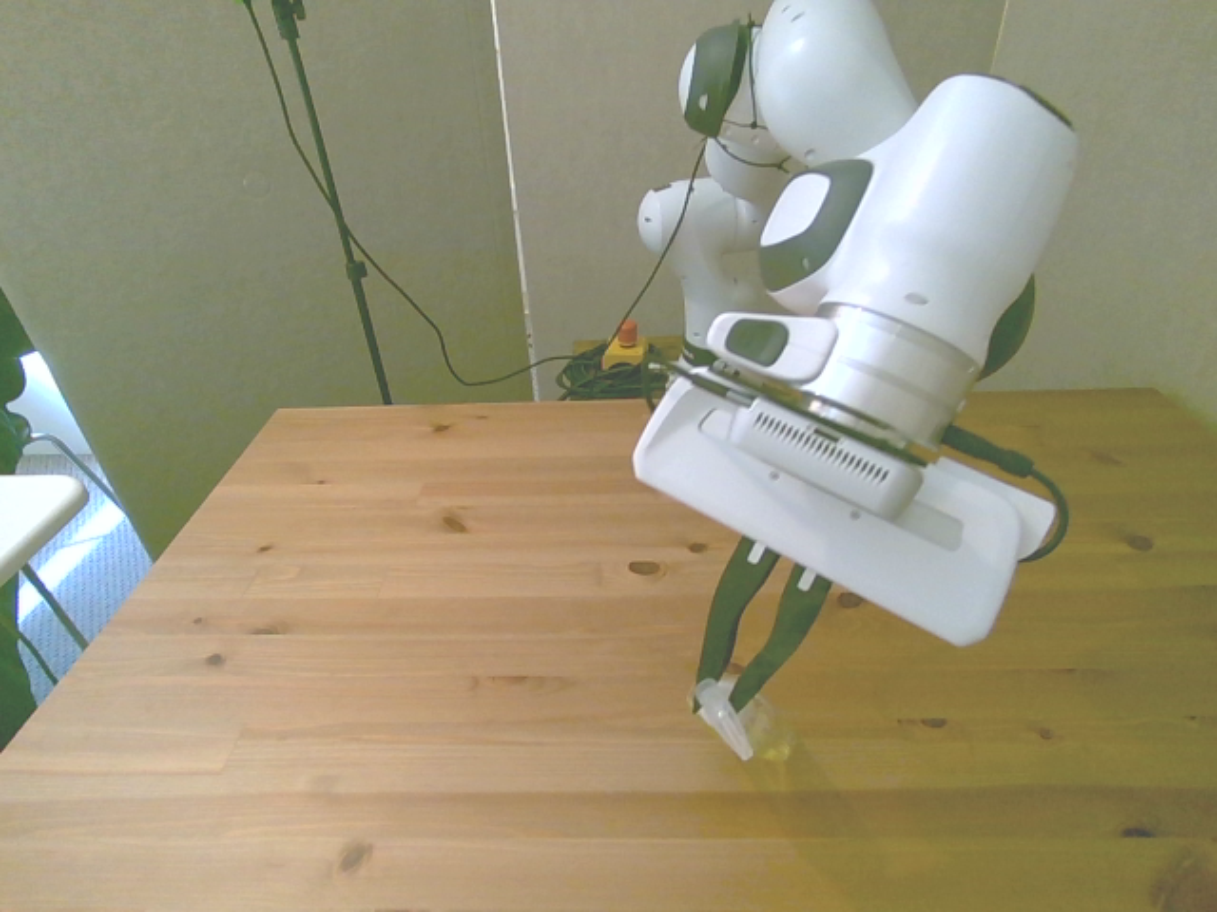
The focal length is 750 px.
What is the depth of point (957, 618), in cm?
34.8
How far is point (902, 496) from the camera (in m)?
0.365
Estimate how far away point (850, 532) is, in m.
0.371
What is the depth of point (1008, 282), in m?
0.347
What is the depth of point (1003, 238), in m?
0.338
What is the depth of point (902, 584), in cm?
35.9
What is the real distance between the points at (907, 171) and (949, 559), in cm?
18.6
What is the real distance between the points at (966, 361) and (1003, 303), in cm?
3.1
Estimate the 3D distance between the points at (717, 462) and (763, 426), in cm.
3.1
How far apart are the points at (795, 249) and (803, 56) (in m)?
0.241
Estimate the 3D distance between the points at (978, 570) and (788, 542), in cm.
8.8
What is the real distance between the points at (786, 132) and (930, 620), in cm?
40.9
